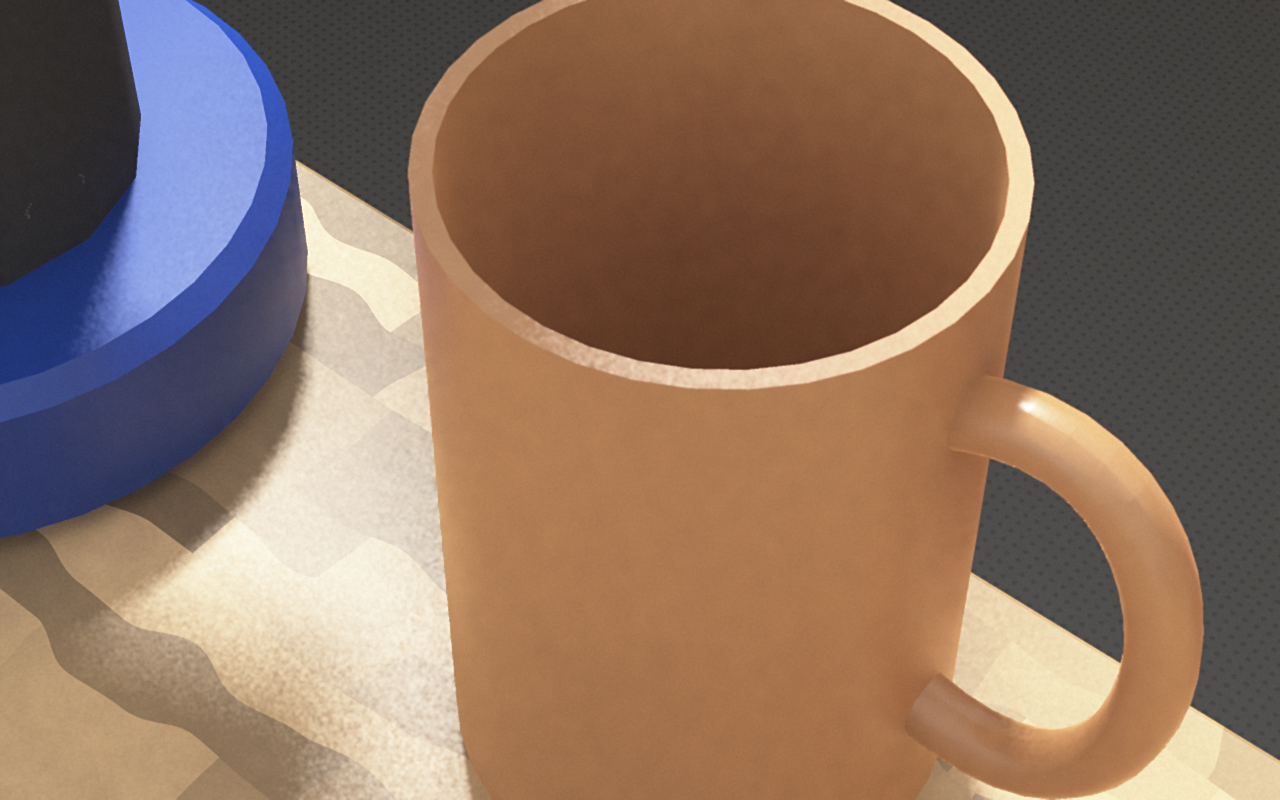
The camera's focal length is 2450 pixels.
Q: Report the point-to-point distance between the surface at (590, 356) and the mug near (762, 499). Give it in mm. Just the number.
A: 29
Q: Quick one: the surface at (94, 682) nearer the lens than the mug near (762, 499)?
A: no
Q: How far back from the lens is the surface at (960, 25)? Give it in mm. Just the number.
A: 1937
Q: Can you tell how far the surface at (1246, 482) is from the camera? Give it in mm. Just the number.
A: 1620
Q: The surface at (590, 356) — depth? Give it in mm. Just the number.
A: 283
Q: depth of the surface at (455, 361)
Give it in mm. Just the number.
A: 302
